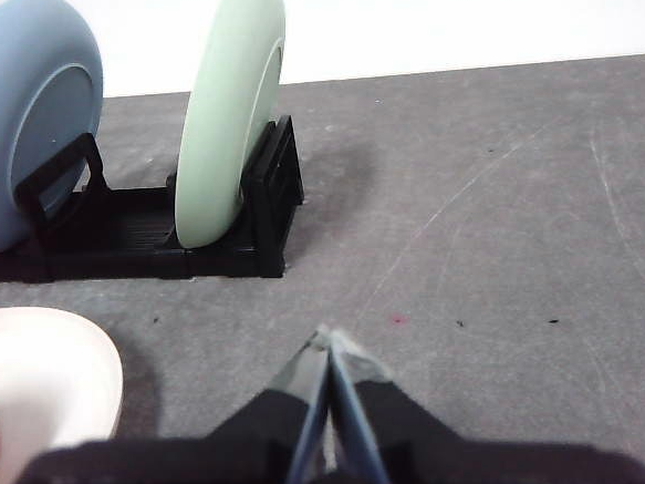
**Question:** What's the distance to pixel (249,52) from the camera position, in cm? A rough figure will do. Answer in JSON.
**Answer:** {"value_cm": 28}

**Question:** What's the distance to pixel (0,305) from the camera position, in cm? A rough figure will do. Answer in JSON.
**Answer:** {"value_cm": 37}

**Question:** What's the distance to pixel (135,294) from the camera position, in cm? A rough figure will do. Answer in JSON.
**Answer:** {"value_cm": 36}

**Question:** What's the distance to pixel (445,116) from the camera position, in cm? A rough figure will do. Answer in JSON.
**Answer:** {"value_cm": 57}

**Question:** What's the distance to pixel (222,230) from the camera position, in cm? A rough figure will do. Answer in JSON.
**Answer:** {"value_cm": 34}

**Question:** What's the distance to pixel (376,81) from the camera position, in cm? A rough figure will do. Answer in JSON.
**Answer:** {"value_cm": 71}

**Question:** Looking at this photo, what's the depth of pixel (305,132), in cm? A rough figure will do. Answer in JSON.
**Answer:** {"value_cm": 58}

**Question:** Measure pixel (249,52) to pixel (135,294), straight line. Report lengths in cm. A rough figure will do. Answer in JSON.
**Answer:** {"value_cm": 19}

